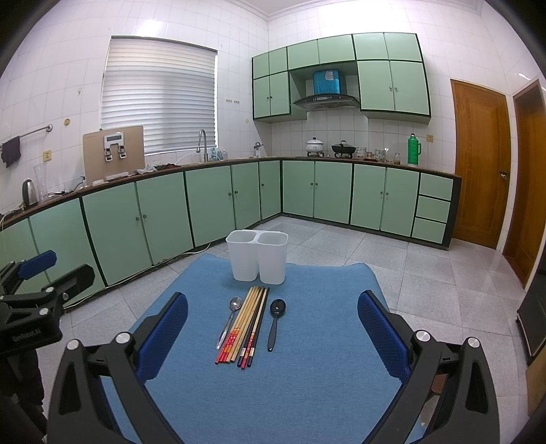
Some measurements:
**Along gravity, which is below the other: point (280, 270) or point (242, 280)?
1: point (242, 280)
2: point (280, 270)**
1: point (242, 280)

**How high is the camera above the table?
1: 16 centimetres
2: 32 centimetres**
2: 32 centimetres

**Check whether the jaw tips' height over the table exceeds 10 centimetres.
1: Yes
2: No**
1: Yes

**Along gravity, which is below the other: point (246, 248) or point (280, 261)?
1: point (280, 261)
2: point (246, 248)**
1: point (280, 261)

